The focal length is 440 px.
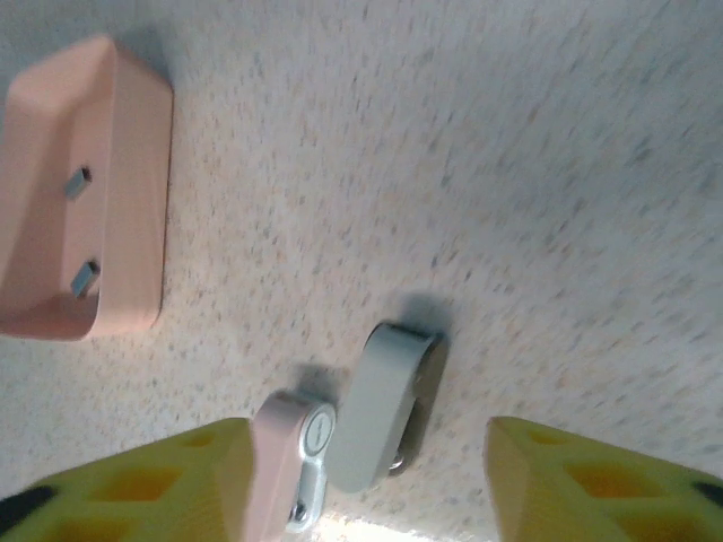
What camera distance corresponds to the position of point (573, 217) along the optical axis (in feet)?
0.553

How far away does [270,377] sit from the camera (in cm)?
23.1

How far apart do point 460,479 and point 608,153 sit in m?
0.141

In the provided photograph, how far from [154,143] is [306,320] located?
0.488 ft

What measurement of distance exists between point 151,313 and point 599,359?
241mm

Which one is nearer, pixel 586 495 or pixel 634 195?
pixel 586 495

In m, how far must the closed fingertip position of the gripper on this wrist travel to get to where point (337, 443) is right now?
0.079

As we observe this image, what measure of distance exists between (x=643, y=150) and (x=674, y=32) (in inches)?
1.71

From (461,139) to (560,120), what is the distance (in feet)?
0.131

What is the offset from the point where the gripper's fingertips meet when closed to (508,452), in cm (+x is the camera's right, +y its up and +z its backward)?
(2.6, 0.2, 1.1)

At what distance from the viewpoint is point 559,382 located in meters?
0.166

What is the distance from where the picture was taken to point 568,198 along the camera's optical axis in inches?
6.69

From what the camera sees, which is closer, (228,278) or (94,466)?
(94,466)

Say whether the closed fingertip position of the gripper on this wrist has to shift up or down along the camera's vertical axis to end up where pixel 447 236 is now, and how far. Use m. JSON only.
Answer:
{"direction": "up", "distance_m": 0.052}

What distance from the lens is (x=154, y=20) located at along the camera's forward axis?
1.003 feet

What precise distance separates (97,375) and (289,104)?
0.741 ft

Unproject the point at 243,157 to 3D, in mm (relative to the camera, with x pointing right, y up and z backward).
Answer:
(-69, 68, -253)

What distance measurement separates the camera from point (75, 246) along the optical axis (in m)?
0.322

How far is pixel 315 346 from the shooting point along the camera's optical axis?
0.220m

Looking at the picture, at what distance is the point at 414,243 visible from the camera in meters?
0.199

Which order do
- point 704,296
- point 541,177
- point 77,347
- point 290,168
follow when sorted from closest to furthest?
point 704,296, point 541,177, point 290,168, point 77,347

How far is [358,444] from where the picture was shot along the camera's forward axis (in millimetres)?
163

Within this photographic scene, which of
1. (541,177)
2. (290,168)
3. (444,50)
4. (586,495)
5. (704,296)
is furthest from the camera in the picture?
(290,168)

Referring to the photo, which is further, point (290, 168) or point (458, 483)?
point (290, 168)

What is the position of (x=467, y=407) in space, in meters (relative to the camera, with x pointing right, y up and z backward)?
(0.043, -0.054, -0.182)

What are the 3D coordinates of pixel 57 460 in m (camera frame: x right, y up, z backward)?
(-0.223, -0.135, -0.319)

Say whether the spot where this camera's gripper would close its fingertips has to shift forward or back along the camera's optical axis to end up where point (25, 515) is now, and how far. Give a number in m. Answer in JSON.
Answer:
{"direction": "back", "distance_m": 0.035}
